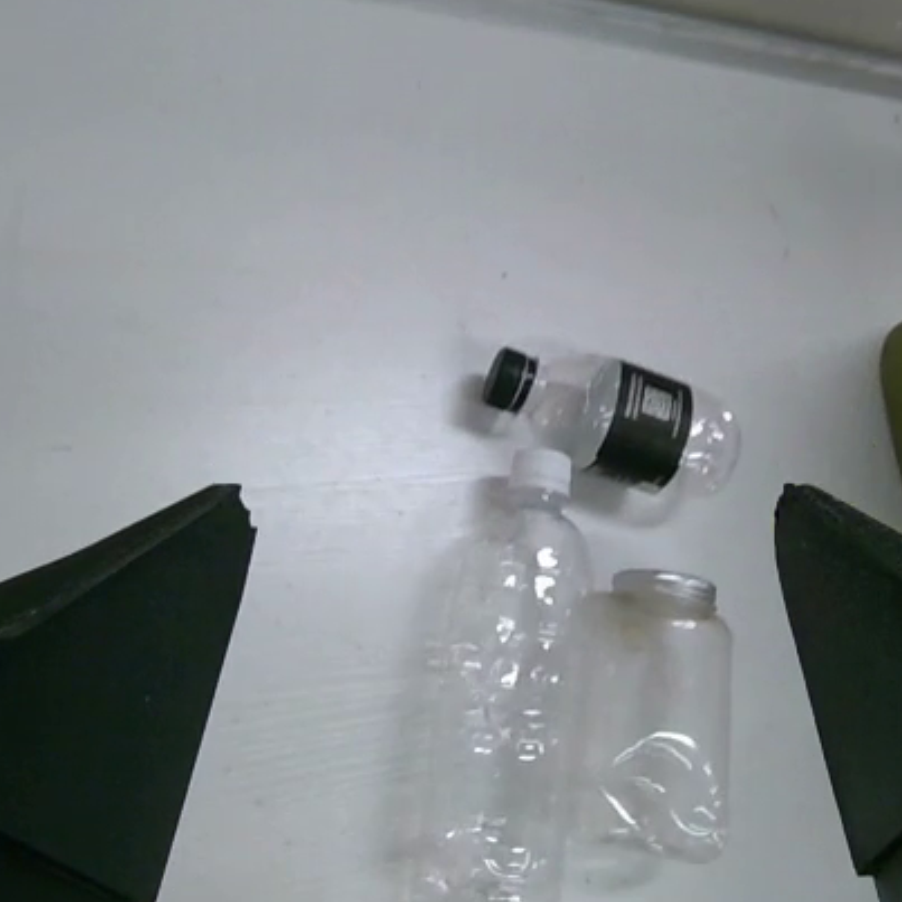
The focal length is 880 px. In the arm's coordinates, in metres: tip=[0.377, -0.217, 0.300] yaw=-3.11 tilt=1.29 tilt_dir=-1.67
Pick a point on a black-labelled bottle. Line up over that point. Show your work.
Black-labelled bottle: at (634, 426)
Where the gripper would land: (274, 654)
Error right in the image ~ 0.156 m
Error up in the image ~ 0.110 m
Image right, in the arm's axes = (cos(yaw), sin(yaw)) = (cos(-3.11), sin(-3.11)) = (-1.000, -0.032)
Image up, in the arm's axes = (-sin(yaw), cos(yaw)) = (0.032, -1.000)
Move = error right * image right + error up * image up = 0.156 * (-1.000, -0.032) + 0.110 * (0.032, -1.000) = (-0.152, -0.115) m
Target = tip + move = (0.377, -0.217) + (-0.152, -0.115) = (0.225, -0.332) m
Distance to move = sqrt((-0.152)**2 + (-0.115)**2) = 0.191 m
Lined up before moving (within 0.02 m)? 0.191 >= 0.02, so no
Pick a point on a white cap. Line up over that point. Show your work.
White cap: at (545, 471)
Where the gripper would land: (274, 654)
Error right in the image ~ 0.114 m
Error up in the image ~ 0.086 m
Image right, in the arm's axes = (cos(yaw), sin(yaw)) = (cos(-3.11), sin(-3.11)) = (-1.000, -0.032)
Image up, in the arm's axes = (-sin(yaw), cos(yaw)) = (0.032, -1.000)
Move = error right * image right + error up * image up = 0.114 * (-1.000, -0.032) + 0.086 * (0.032, -1.000) = (-0.111, -0.090) m
Target = tip + move = (0.377, -0.217) + (-0.111, -0.090) = (0.266, -0.307) m
Distance to move = sqrt((-0.111)**2 + (-0.090)**2) = 0.143 m
Lined up before moving (within 0.02 m)? 0.143 >= 0.02, so no
